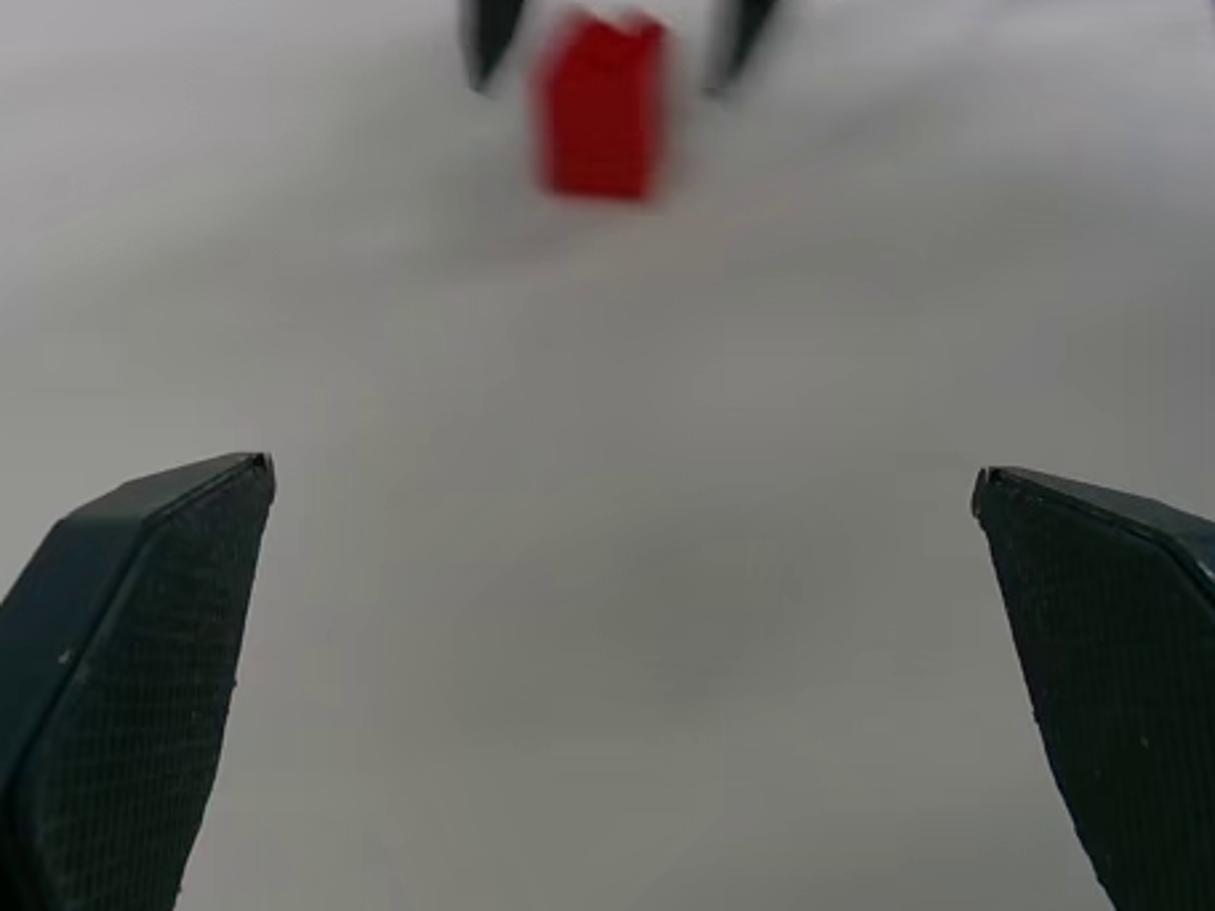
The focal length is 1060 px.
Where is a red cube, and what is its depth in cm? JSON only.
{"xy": [603, 102], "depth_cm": 27.4}
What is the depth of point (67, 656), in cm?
6.3
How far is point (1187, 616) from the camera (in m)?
0.070
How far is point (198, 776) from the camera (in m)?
0.081
